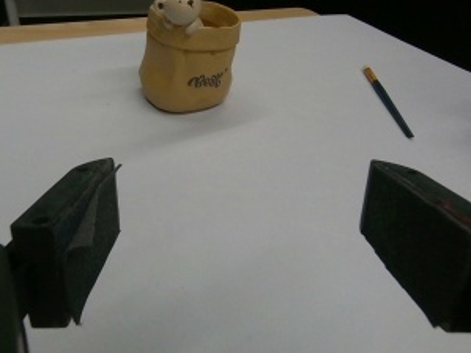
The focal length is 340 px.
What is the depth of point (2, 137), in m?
0.249
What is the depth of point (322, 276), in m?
0.202
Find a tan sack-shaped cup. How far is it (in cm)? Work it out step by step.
Location: (188, 57)
Edges: (145, 48), (233, 62)
Size in the image = √((233 - 145)² + (62 - 48)²) = 89 px
Physical size ≈ 7.5 cm
Depth = focal length × physical size / size in the image = 340 × 7.5 / 89 = 28.7 cm
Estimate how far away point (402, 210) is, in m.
0.083
